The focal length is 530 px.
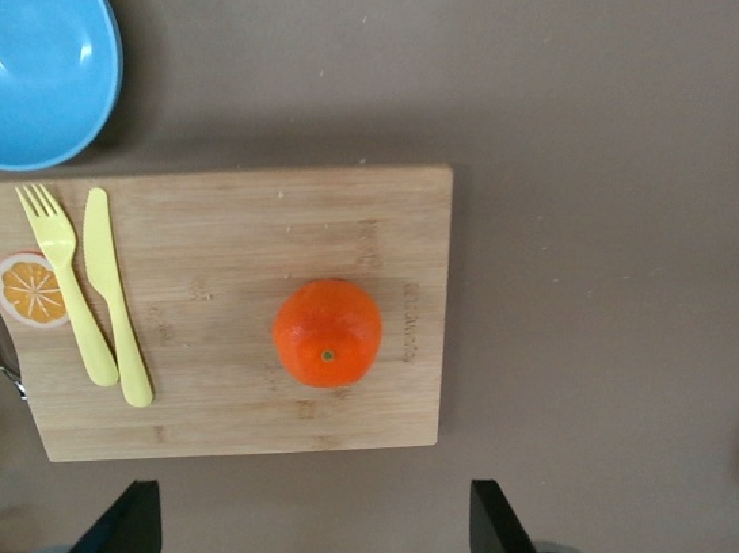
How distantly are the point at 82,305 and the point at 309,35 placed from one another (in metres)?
0.238

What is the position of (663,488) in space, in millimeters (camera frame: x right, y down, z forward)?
(283, 205, 506)

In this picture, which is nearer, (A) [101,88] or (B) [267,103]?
(A) [101,88]

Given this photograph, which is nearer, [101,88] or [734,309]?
[101,88]

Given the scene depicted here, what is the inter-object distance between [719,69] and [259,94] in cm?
29.9

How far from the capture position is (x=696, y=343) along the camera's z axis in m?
0.440

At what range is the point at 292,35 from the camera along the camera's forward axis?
32.2 cm

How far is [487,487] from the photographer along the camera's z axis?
0.141 meters

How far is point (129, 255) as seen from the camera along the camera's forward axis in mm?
355

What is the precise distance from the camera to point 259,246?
1.184 feet

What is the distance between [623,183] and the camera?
1.242 ft

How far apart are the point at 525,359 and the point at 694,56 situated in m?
0.241

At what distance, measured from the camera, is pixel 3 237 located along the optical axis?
13.51 inches

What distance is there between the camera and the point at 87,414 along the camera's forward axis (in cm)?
40.6

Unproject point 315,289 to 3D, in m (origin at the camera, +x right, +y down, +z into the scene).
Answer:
(-0.036, 0.009, 0.347)

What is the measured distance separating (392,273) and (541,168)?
0.126 meters

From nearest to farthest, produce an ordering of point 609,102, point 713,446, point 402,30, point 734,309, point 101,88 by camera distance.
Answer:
point 101,88 → point 402,30 → point 609,102 → point 734,309 → point 713,446

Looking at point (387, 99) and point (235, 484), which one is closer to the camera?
point (387, 99)

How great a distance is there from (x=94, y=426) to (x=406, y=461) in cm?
26.5

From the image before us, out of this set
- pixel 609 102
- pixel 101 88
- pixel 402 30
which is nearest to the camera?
pixel 101 88

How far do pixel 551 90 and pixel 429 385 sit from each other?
0.231 meters

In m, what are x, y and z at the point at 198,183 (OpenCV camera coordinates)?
(-0.112, -0.060, 0.340)

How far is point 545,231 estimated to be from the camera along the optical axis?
15.29 inches
